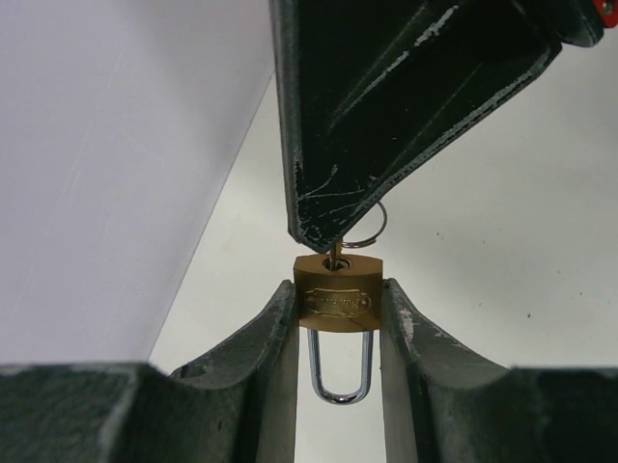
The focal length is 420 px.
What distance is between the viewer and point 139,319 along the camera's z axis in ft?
2.772

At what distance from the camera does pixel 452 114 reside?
0.100 meters

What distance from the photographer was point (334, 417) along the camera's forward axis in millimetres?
512

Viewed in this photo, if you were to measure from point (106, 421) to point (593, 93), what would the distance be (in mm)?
488

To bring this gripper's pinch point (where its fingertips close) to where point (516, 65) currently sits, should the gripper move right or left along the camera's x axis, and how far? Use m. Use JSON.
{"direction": "right", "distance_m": 0.034}

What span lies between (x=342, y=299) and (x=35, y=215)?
0.700 m

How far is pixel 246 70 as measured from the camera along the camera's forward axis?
0.806 metres

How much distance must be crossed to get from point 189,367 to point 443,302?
0.410 m

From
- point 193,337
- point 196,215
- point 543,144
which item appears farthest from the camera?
point 196,215

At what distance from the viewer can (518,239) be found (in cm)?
40.6

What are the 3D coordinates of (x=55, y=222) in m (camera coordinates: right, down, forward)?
(-0.404, -0.015, 0.705)

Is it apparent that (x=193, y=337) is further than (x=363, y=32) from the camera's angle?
Yes

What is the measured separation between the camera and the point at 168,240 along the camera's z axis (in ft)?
2.715

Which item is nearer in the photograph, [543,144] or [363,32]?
[363,32]

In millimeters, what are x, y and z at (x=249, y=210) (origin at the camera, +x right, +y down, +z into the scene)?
(-102, -36, 746)

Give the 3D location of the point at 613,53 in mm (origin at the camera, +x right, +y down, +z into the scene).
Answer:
(301, -177, 383)

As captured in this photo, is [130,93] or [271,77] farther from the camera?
[271,77]

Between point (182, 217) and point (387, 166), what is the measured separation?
0.765 m

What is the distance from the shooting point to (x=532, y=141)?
419 millimetres

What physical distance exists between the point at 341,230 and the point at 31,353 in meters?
0.818

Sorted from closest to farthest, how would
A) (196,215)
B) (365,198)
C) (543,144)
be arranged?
(365,198) → (543,144) → (196,215)

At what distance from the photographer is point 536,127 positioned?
1.376ft

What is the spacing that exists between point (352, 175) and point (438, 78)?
0.104ft

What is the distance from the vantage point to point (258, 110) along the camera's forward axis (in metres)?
0.810

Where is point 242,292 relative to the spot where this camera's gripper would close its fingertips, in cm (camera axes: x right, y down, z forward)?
(-11.9, 8.2, 55.1)

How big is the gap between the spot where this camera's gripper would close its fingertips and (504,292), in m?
0.317

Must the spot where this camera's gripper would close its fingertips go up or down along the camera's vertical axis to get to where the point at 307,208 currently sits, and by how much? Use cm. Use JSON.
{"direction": "up", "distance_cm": 2.5}
